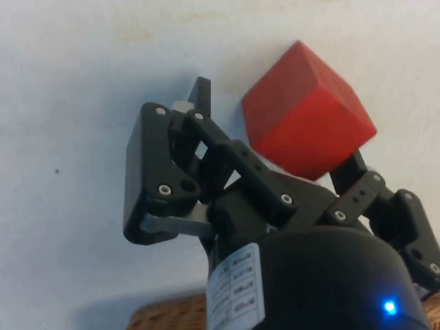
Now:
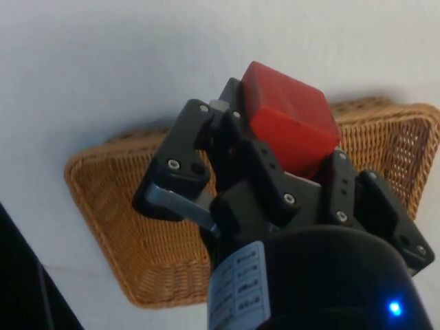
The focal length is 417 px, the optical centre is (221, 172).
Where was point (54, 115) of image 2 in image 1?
[73, 295]
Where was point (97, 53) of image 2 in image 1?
[119, 241]
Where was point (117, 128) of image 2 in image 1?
[147, 299]
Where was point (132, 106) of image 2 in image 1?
[163, 281]
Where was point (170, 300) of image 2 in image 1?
out of view
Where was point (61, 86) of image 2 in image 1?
[79, 272]
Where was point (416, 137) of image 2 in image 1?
out of view
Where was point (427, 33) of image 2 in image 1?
out of view
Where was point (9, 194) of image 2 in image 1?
out of view
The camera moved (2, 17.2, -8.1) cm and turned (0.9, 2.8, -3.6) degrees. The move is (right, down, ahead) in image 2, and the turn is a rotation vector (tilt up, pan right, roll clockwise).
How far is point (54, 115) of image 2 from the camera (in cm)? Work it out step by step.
Match in image 1: (73, 295)
Lens distortion: small
With the camera's turn undone = (73, 295) rotated by (-0.9, -2.8, 3.6) degrees = (41, 294)
Shift in y = 294 - 115 = 179 px
Pixels from centre = 294 - 172 = 122 px
Depth = (focal length * move down - pixels from centre * move ahead) / shift = (417 * 17.2 - 122 * (-8.1)) / 179 = (7172.4 - (-988.2)) / 179 = 8160.6 / 179 = 45.6 cm
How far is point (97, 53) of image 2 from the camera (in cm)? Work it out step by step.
Match in image 1: (119, 241)
Lens distortion: small
With the camera's turn undone = (119, 241) rotated by (-0.9, -2.8, 3.6) degrees = (92, 241)
Shift in y = 241 - 53 = 188 px
Pixels from centre = 241 - 172 = 69 px
Depth = (focal length * move down - pixels from centre * move ahead) / shift = (417 * 17.2 - 69 * (-8.1)) / 188 = (7172.4 - (-558.9)) / 188 = 7731.3 / 188 = 41.1 cm
